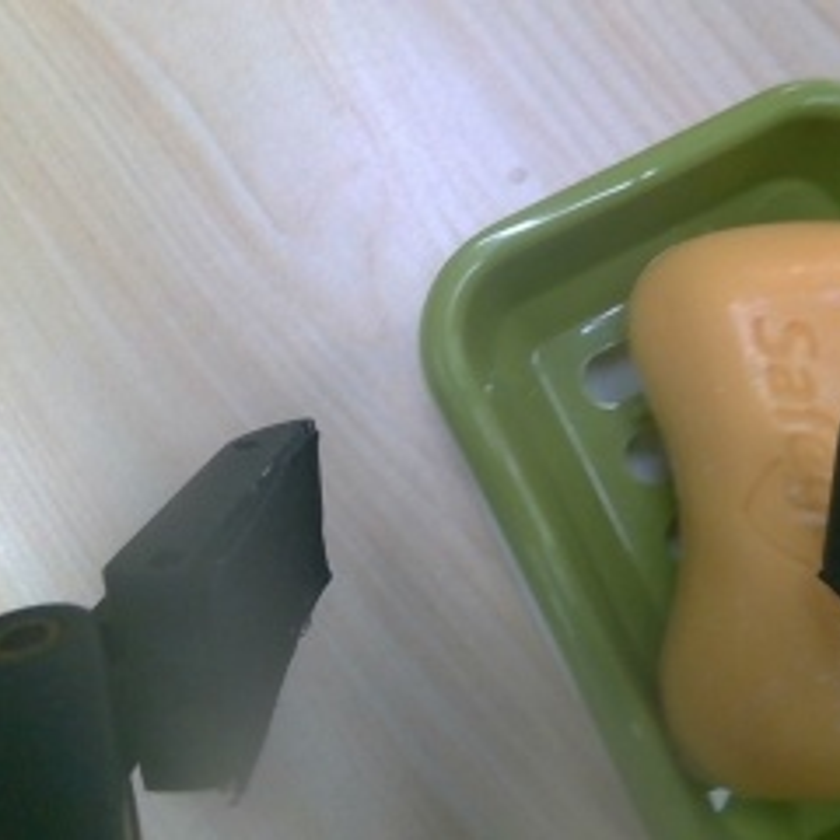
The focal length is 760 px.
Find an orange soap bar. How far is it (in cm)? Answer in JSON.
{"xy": [782, 309], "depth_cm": 12.0}
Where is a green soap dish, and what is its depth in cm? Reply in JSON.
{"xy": [817, 152], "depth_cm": 13.6}
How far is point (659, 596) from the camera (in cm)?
14.5
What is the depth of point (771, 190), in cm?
14.4
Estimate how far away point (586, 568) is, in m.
0.131
